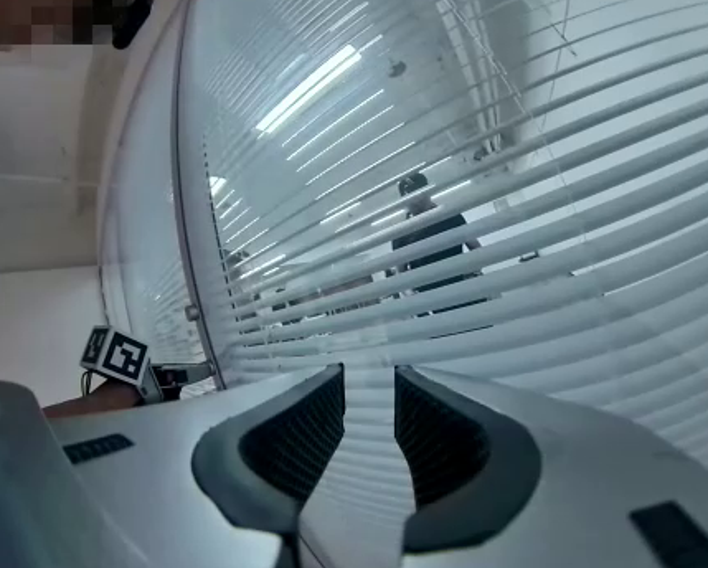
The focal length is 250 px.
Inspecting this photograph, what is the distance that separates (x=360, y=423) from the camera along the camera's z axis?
0.895ft

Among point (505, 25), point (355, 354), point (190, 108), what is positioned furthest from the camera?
point (190, 108)

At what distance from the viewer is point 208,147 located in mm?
343

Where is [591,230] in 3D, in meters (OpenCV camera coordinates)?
(0.161, -0.029, 0.126)

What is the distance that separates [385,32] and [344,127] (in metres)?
0.10

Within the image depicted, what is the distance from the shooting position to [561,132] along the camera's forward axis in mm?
121

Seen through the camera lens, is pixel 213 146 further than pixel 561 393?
Yes

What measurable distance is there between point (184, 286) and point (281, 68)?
41.1 cm

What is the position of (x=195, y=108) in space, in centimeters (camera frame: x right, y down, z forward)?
(-31.1, -32.2, 35.8)

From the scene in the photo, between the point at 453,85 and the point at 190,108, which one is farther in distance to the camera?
the point at 190,108

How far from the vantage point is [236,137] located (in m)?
0.30

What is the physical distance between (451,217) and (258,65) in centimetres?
33.4

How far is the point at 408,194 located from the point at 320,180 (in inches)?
3.70

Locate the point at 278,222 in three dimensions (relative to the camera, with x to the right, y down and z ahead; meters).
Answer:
(-0.090, -0.071, 0.279)

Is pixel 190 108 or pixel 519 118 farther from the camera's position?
pixel 190 108

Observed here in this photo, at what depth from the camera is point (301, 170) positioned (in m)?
0.25

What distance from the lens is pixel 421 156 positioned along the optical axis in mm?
180

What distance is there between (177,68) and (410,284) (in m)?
0.73

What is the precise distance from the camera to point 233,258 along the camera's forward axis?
339 millimetres

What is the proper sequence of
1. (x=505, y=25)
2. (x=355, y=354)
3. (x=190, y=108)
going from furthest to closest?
(x=190, y=108) → (x=355, y=354) → (x=505, y=25)

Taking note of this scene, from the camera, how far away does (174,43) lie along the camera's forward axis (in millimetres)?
416

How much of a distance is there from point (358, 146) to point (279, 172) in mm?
109

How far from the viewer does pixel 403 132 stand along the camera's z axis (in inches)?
7.11
